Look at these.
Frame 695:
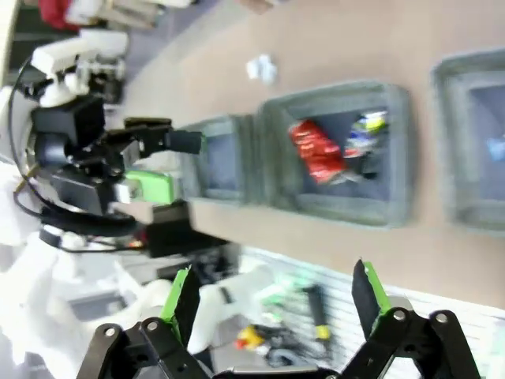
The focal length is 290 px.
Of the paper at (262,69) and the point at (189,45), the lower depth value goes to the paper at (262,69).
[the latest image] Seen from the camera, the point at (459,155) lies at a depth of three hundred thirty-two millimetres.
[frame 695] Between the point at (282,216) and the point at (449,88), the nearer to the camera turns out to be the point at (449,88).
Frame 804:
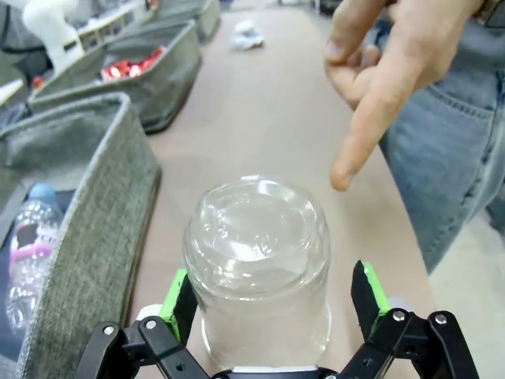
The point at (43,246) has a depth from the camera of one hundred eighty-one millimetres.
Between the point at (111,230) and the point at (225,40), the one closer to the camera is the point at (111,230).
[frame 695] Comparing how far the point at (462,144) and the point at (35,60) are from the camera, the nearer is the point at (35,60).
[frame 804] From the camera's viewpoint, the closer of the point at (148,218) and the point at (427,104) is the point at (148,218).
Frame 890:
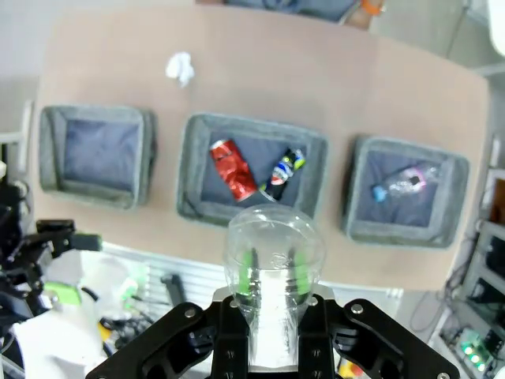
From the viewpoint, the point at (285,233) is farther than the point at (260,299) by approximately twenty-three millimetres.
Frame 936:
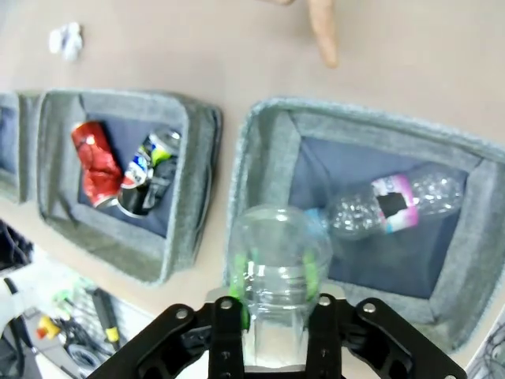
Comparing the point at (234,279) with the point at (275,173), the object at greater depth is the point at (275,173).
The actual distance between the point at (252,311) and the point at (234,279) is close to sixteen millimetres.
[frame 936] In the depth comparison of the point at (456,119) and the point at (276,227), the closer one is the point at (276,227).
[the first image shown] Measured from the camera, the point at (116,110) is five thousand sixty-three millimetres away.
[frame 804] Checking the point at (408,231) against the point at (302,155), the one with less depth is the point at (408,231).
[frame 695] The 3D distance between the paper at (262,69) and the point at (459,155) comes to four hundred forty-seven millimetres.
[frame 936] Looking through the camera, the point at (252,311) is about one hundred six millimetres away.
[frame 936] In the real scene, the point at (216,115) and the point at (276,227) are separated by two hundred forty-four millimetres, point to point.
